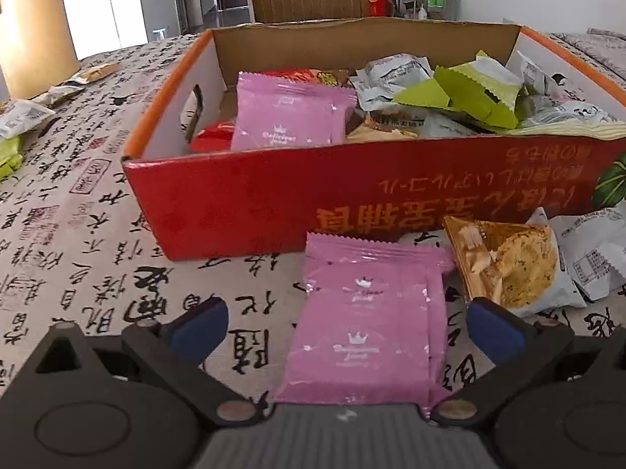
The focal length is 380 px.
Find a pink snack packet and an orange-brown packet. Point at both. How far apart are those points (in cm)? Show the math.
Pink snack packet: pixel (370, 324), depth ≈ 14.2 cm
Orange-brown packet: pixel (507, 259), depth ≈ 16.2 cm
Difference across the image ≈ 6.8 cm
Depth difference = 16.2 − 14.2 = 2.0 cm
Distance = √(difference across the image² + depth difference²) = √(6.8² + 2.0²) = 7.1 cm
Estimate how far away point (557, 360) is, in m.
0.07
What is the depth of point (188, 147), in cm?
23.4
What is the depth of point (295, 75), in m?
0.33
